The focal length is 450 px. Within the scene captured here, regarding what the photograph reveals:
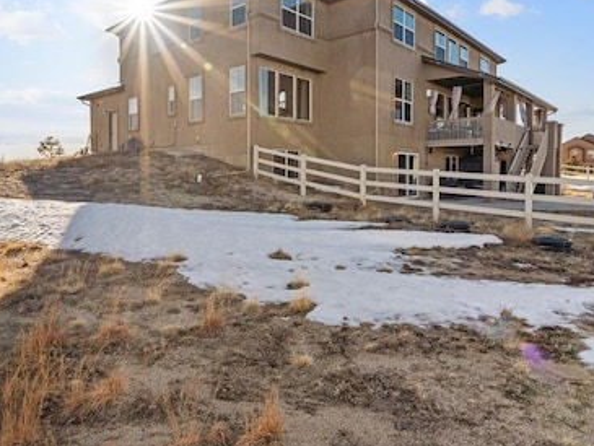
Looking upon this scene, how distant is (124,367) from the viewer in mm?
4324

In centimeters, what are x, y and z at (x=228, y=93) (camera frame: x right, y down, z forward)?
(-264, -515, 1777)

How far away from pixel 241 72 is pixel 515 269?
12837 millimetres

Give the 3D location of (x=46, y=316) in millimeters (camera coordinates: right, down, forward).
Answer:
(-2735, 995, 5428)

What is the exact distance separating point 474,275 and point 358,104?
12603 millimetres

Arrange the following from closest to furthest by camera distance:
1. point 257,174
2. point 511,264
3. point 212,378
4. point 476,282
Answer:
point 212,378 < point 476,282 < point 511,264 < point 257,174

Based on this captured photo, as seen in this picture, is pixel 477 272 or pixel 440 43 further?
pixel 440 43

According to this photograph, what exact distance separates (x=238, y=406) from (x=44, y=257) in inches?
223

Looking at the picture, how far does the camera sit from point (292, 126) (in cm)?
1852

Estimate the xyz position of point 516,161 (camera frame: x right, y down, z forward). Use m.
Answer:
(11.17, -3.12, 21.97)

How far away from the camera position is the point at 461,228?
11.0 m

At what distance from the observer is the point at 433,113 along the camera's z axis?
21.7 meters

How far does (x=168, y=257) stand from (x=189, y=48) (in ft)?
46.9

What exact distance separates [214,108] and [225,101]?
2.36 feet

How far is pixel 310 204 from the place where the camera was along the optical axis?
13816mm

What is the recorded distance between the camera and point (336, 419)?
3.45 m

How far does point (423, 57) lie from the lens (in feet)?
67.1

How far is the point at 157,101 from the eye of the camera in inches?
839

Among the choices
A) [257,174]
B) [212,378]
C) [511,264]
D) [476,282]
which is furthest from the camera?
[257,174]

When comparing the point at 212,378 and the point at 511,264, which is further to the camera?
the point at 511,264

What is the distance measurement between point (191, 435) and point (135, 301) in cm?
312

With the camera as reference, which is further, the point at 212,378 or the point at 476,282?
the point at 476,282

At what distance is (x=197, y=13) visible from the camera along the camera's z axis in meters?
19.0
